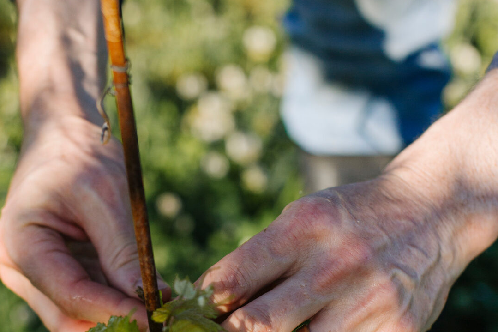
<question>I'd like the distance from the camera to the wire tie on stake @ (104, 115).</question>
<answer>roughly 36.2 cm</answer>
